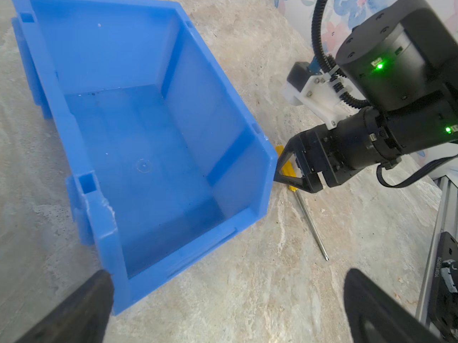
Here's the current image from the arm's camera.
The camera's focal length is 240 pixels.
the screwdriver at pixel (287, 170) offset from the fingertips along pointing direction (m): 0.218
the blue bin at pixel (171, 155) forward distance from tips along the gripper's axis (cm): 19.8
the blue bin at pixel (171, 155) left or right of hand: left
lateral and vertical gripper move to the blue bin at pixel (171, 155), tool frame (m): left 0.068, then down 0.055
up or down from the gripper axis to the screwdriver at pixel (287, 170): down
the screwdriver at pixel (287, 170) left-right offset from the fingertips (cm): right 8.4
